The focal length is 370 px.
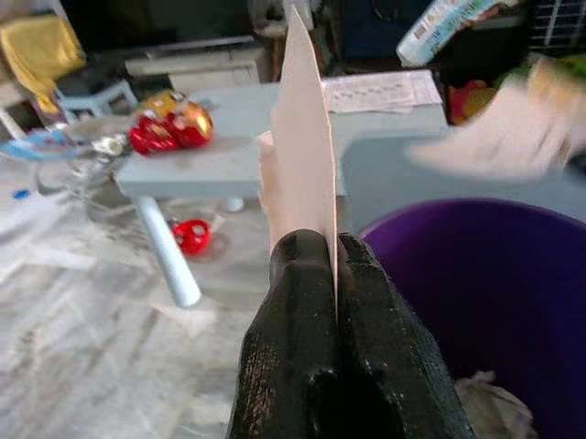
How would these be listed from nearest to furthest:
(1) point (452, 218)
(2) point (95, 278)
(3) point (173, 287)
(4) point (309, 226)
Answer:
(4) point (309, 226)
(1) point (452, 218)
(3) point (173, 287)
(2) point (95, 278)

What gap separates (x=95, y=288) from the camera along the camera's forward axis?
3.939ft

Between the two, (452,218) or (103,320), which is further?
(103,320)

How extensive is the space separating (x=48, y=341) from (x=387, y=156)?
111.4 centimetres

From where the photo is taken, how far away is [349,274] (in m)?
0.07

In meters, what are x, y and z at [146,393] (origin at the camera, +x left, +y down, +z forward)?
(0.371, 0.434, 0.917)

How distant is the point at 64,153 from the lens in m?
1.33

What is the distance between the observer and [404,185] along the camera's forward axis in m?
0.46

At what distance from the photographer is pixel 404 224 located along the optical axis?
0.40 m

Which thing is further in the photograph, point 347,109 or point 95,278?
point 95,278

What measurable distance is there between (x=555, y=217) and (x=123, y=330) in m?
1.07

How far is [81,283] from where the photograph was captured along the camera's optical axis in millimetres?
1228

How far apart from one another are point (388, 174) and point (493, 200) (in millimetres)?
123

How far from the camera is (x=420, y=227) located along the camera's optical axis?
1.338 ft

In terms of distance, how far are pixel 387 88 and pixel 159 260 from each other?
73.7 cm

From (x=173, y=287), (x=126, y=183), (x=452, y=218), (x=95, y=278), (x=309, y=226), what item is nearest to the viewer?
(x=309, y=226)

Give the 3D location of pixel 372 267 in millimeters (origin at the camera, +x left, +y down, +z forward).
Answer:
(-15, 10, 75)

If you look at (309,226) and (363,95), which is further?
(363,95)

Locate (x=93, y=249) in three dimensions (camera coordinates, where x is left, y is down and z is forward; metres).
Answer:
(0.739, 0.112, 1.356)

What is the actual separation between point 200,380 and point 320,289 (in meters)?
0.97

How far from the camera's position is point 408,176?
17.89 inches

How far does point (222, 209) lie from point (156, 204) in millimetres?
545

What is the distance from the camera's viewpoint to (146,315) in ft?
3.58
